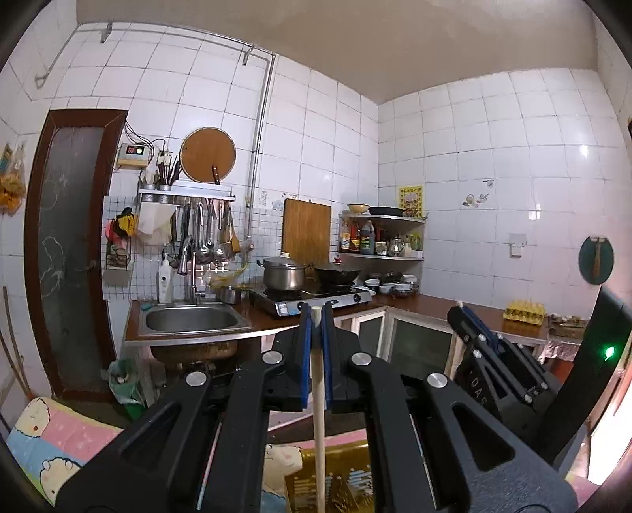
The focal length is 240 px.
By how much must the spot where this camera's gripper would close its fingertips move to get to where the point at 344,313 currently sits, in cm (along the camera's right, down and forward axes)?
(16.3, 31.8, 123.1)

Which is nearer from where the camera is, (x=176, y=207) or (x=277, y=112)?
(x=176, y=207)

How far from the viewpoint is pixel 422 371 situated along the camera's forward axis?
4.341 feet

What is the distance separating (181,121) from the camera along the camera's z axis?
1189 mm

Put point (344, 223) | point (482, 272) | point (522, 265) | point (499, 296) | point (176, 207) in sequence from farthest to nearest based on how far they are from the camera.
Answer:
point (344, 223) → point (482, 272) → point (499, 296) → point (522, 265) → point (176, 207)

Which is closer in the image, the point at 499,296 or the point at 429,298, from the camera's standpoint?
the point at 499,296

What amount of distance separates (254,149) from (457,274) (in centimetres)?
177.4

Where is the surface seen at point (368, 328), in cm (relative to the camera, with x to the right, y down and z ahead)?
(33.5, 49.0, 148.3)

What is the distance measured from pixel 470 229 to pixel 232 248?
5.647 ft

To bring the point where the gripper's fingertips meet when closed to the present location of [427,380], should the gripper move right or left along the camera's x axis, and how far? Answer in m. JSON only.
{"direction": "right", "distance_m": 0.035}

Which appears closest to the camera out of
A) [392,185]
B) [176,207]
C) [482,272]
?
[176,207]

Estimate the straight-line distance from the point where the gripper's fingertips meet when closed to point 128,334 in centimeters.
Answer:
97.3

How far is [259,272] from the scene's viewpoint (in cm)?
159.2

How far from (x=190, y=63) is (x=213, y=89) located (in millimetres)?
293

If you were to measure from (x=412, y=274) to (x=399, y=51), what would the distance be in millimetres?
1921

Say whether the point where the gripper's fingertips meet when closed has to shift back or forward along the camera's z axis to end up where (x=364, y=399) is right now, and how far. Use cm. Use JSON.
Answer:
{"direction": "back", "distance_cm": 6.5}

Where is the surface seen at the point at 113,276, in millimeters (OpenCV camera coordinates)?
(-1152, 140, 1028)

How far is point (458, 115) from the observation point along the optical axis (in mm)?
1608

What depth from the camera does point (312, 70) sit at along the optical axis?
5.758 ft

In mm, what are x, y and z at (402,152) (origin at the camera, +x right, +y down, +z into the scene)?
(833, -950, 2117)

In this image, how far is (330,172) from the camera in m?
1.954

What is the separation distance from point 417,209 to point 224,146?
1636 millimetres

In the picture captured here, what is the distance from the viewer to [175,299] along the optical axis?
125.7 cm

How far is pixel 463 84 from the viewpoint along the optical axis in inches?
59.28

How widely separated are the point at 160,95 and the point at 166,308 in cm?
129.5

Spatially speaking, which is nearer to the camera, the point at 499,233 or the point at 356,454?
the point at 356,454

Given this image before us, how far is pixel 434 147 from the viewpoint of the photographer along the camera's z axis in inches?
72.39
